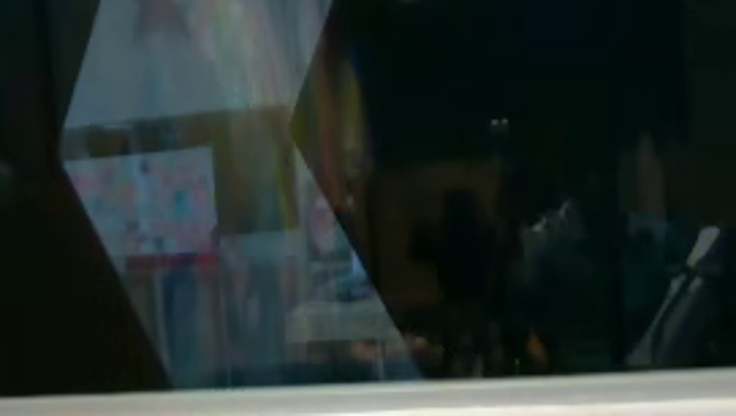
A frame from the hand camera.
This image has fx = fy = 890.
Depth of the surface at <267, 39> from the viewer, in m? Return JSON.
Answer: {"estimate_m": 0.711}
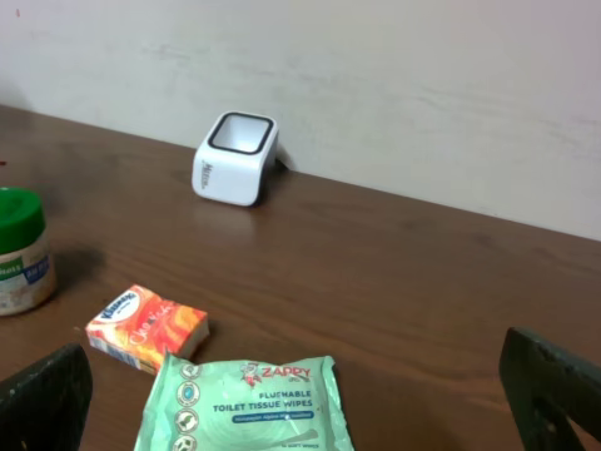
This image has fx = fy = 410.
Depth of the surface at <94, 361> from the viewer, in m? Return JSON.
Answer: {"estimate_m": 0.287}
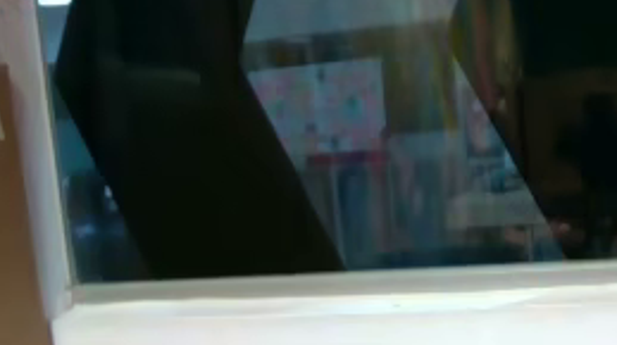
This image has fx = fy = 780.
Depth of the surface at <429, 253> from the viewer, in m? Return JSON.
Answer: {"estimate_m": 0.709}
